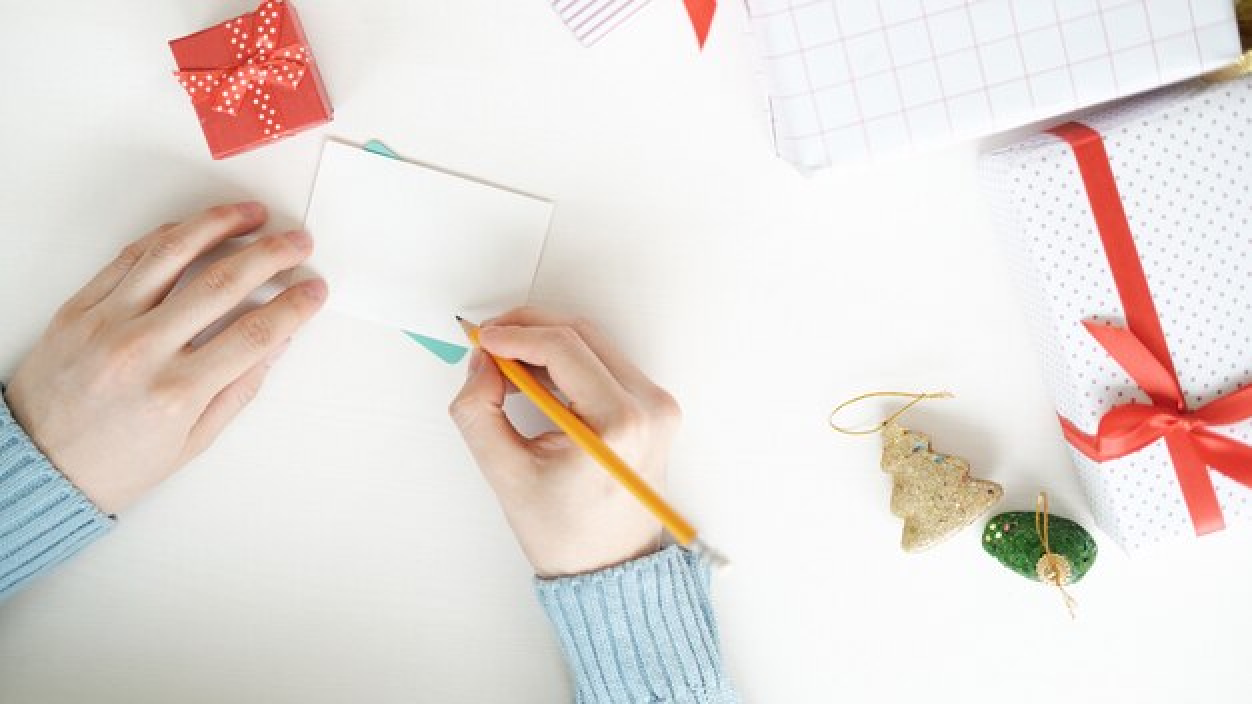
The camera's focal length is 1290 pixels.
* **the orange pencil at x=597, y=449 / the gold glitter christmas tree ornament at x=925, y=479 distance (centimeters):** 17.6
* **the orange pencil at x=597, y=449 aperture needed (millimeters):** 8
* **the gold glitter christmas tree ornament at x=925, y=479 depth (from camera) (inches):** 23.7
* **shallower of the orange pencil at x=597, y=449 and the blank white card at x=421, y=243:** orange pencil
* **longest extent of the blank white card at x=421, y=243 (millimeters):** 109
